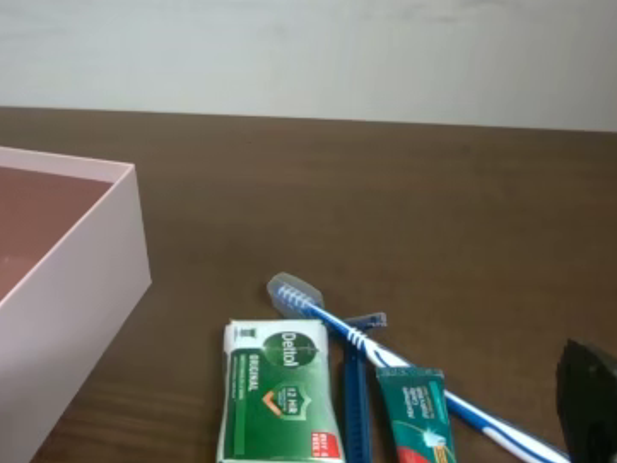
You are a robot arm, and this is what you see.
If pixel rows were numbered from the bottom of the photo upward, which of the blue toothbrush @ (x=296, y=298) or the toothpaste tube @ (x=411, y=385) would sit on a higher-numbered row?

the blue toothbrush

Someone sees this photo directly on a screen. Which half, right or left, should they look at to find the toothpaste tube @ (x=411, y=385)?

right

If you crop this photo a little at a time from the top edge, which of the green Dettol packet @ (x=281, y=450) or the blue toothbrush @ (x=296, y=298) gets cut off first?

the blue toothbrush

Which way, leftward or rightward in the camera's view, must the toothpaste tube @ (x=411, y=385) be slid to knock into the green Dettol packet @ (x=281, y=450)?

leftward

